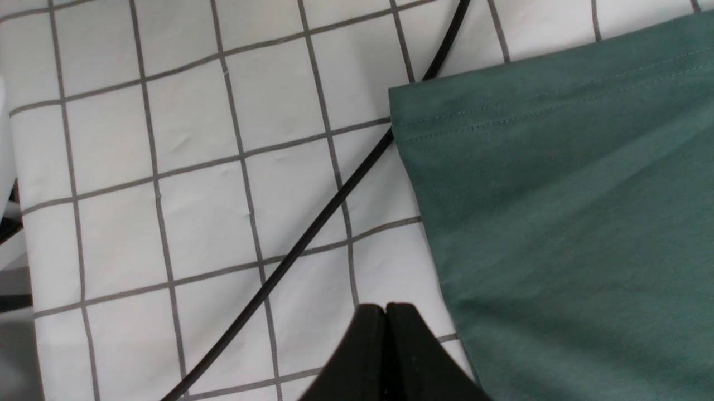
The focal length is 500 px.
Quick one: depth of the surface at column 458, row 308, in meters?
0.198m
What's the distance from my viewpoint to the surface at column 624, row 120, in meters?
0.201m
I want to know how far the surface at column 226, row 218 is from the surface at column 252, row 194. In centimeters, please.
1.5cm
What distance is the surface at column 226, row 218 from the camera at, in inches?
8.5in
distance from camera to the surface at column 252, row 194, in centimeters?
21.6cm
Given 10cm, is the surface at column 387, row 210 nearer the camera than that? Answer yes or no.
No
